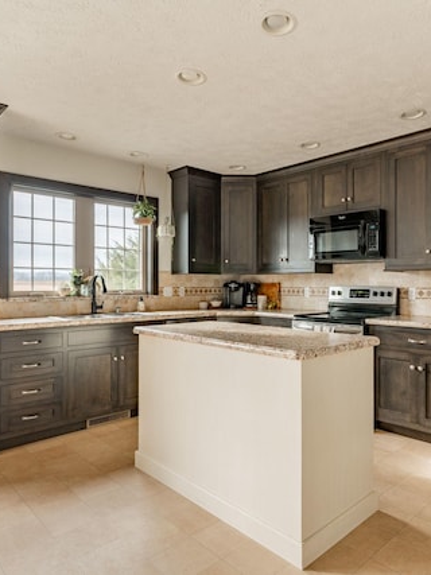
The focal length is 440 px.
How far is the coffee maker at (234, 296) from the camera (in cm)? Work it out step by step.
Edge pixels: (234, 280), (234, 309)
Physical span: about 35.2 cm
Span in pixels = 309 - 280 = 29 px
Depth = focal length * physical span / span in pixels = 440 * 35.2 / 29 = 534.1 cm
